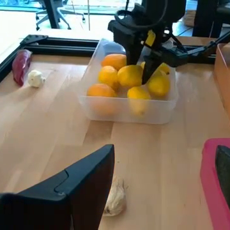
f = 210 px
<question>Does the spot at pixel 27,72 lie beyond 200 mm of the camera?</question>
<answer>Yes</answer>
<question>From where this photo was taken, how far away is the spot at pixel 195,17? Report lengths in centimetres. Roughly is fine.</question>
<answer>78 cm</answer>
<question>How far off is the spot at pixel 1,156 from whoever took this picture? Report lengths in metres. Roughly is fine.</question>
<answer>0.38 m</answer>
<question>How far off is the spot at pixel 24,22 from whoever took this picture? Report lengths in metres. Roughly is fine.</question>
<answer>3.07 m</answer>
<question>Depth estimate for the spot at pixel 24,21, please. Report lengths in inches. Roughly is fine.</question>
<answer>122 in</answer>
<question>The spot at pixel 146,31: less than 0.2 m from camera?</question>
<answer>No</answer>
